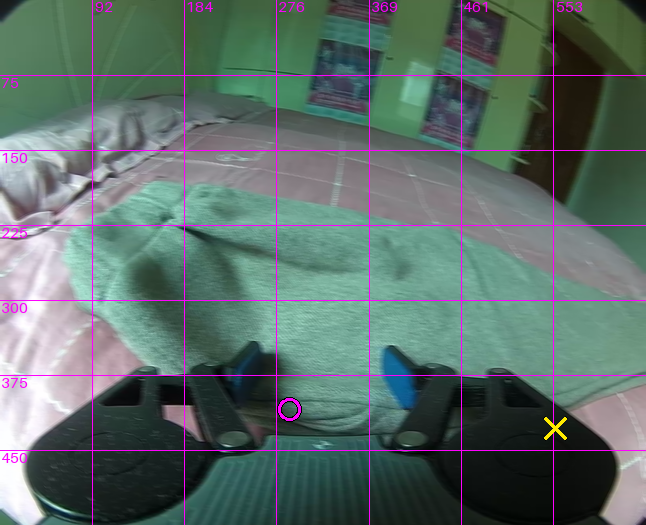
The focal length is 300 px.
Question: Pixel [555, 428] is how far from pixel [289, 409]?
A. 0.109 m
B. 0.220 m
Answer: A

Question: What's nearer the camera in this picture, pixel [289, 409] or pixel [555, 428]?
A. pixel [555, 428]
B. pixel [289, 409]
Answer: A

